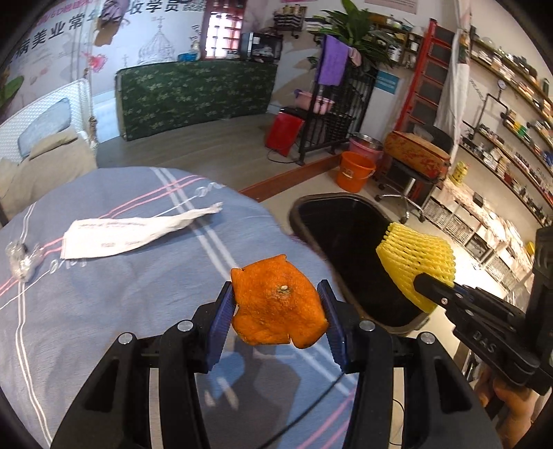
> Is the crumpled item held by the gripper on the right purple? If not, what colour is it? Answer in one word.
Yellow
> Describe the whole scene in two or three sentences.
A cluttered room has a large table covered with a striped cloth, with crumpled and flat scraps lying on it. Two black grippers each hold a crumpled piece, and one of them is over a large open bin beside the table. Shelves, buckets, a stool and a plant fill the background.
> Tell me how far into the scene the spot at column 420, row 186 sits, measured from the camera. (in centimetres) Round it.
159
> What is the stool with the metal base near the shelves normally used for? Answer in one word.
Sitting
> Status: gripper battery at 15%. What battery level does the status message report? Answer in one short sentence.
The gripper battery is at 15%.
